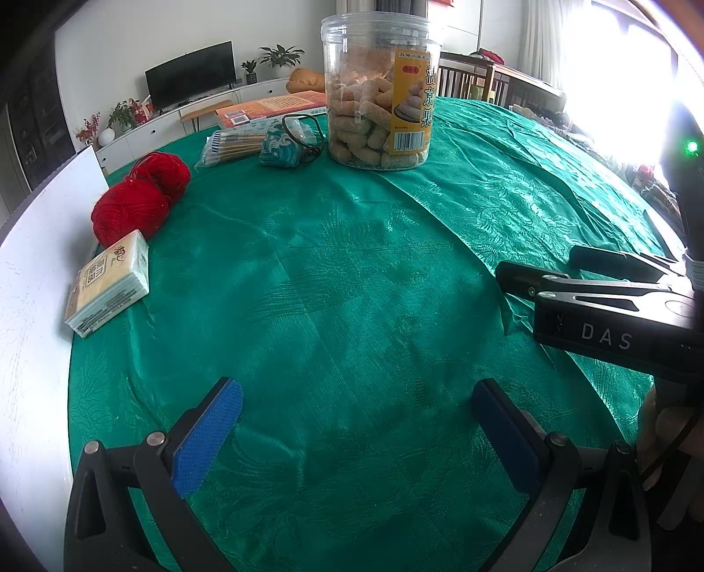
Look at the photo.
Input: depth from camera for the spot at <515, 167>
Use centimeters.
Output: 27.2 centimeters
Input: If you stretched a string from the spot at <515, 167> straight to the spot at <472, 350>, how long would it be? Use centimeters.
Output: 28.5 centimeters
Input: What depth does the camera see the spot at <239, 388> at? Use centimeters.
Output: 10.8 centimeters
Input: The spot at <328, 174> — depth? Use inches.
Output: 9.2 inches
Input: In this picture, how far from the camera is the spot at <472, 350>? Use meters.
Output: 0.126 meters
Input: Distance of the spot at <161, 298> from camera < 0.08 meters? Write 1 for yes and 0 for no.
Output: 0
